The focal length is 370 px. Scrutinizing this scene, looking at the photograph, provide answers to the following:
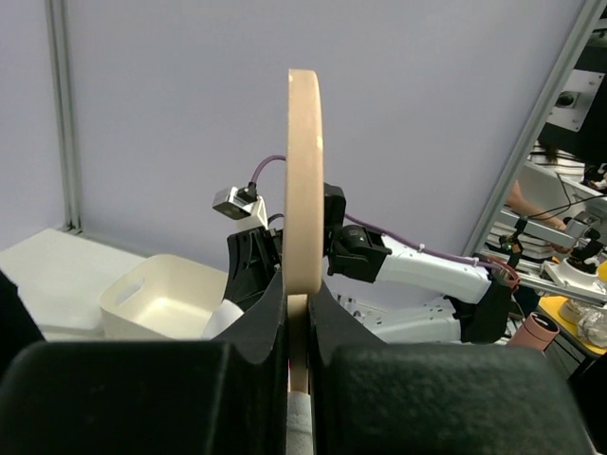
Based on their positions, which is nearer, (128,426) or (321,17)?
(128,426)

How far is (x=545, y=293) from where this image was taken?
1.26 m

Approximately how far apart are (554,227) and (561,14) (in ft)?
1.49

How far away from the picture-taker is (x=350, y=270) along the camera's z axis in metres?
0.53

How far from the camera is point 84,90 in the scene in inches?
34.77

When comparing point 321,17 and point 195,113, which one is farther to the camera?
point 195,113

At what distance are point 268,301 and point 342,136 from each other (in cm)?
72.7

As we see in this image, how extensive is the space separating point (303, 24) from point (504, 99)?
417mm

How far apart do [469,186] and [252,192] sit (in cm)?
52.2

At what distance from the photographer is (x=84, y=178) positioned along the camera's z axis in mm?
989

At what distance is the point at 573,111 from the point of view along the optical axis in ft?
2.52

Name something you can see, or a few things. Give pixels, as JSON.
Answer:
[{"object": "hanger", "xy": [304, 171]}]

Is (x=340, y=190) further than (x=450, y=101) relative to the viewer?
No

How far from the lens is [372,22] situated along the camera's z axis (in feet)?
2.29

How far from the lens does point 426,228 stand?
84.3 cm

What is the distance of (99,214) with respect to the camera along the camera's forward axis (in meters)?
1.03

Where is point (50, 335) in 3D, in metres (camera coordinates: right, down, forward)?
(-0.469, 0.192, 0.674)

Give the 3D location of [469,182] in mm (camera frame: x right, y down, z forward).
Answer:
(348, -103, 781)
